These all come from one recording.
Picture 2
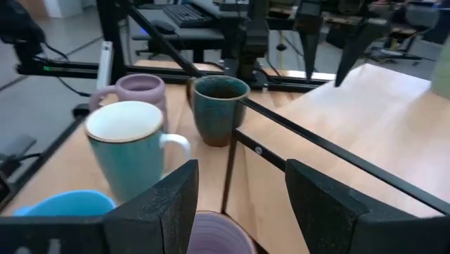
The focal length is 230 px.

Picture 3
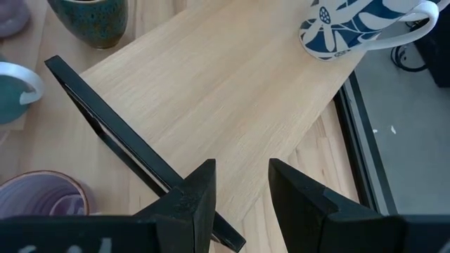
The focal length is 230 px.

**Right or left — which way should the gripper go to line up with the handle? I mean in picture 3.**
left

